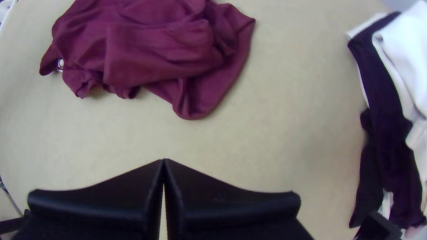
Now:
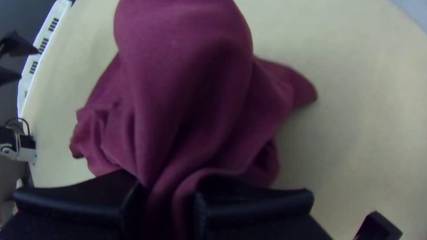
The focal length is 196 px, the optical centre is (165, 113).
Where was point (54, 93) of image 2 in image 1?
[9, 63]
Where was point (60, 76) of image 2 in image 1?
[15, 47]
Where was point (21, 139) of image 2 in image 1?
out of view
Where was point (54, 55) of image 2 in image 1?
[5, 39]
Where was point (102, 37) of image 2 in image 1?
[54, 4]
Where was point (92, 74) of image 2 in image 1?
[47, 27]
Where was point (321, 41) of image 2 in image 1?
out of view
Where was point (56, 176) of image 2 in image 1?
[15, 125]
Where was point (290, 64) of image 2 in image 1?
out of view
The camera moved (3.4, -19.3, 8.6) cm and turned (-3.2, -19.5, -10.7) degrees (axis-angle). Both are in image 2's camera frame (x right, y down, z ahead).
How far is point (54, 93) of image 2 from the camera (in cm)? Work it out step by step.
Match in image 1: (9, 63)
Lens distortion: too large to triangulate
Estimated depth: about 45.9 cm
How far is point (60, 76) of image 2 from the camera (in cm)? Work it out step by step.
Match in image 1: (15, 47)
Lens distortion: too large to triangulate
Estimated depth: about 45.0 cm
